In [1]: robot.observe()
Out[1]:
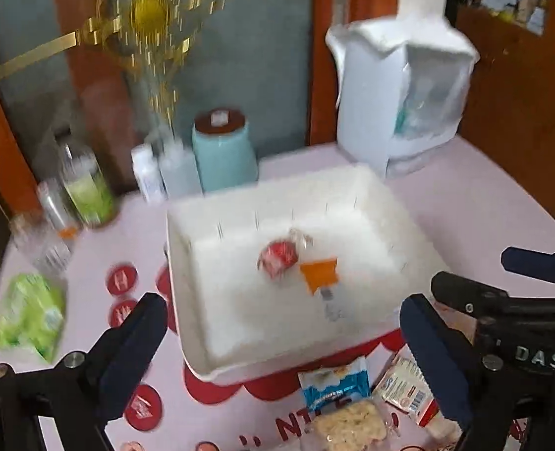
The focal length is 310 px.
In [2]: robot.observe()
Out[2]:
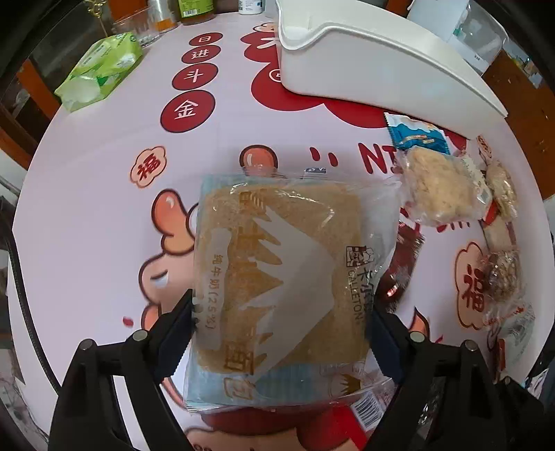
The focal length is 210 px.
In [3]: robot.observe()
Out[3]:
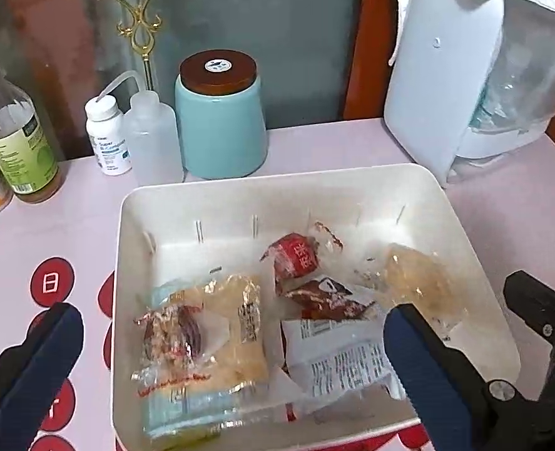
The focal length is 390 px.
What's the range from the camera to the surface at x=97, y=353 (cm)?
33cm
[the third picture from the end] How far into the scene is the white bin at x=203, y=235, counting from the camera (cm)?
46cm
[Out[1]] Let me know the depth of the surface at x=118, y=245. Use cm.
47cm
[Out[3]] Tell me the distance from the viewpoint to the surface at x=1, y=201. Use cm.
41cm
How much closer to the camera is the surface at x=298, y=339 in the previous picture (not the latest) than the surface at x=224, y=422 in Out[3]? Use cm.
17cm
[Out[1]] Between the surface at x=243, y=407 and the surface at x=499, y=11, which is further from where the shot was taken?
the surface at x=499, y=11
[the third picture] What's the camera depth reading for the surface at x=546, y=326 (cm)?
13cm
